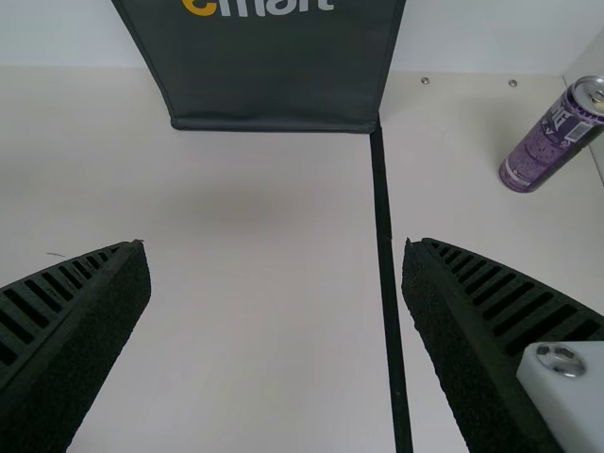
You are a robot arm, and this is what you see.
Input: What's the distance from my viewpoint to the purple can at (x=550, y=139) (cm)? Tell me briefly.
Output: 41.0 centimeters.
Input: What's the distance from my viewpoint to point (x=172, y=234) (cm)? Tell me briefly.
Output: 46.4 centimeters.
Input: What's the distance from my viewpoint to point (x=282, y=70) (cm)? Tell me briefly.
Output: 43.9 centimeters.
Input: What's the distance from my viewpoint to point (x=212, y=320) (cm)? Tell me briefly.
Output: 42.0 centimeters.
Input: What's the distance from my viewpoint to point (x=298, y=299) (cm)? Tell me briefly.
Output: 43.2 centimeters.
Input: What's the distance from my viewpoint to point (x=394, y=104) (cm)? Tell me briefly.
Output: 56.1 centimeters.
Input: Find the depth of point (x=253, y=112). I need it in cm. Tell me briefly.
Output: Point (x=253, y=112) sits about 51.1 centimeters away.
